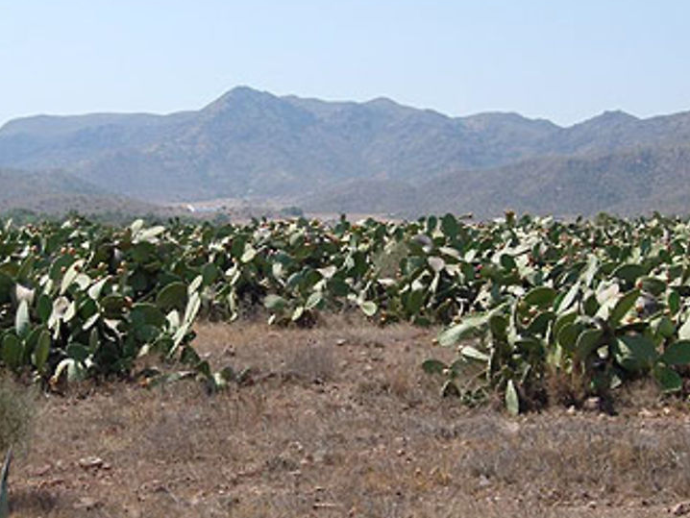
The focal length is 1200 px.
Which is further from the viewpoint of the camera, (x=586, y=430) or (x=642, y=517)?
(x=586, y=430)

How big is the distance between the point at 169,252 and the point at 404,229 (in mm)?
3937

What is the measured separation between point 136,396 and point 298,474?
2282 mm

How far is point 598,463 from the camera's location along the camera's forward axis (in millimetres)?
6661

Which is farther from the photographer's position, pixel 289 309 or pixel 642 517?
pixel 289 309

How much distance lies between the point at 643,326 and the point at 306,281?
176 inches

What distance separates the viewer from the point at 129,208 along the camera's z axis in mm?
76100

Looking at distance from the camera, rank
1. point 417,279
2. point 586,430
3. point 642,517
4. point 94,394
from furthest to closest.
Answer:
point 417,279 > point 94,394 > point 586,430 > point 642,517

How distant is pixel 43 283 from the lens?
9.81 meters

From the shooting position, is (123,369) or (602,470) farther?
(123,369)

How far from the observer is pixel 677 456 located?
6.85 meters

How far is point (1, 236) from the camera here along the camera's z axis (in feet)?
46.5

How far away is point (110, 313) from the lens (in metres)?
9.48

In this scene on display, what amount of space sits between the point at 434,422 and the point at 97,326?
9.74 feet

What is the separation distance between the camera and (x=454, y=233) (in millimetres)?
14145

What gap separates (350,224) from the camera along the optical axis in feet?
53.1

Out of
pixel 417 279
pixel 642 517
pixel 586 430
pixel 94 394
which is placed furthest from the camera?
pixel 417 279

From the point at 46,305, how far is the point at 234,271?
11.4ft

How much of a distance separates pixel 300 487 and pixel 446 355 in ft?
12.2

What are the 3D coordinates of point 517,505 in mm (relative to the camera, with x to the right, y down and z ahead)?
(853, 1218, 6007)

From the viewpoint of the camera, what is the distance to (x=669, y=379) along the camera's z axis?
826cm

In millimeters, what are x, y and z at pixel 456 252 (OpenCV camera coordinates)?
(1165, -70, 12588)

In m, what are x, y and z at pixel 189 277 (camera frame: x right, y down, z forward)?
(-1.53, 0.18, 11.85)
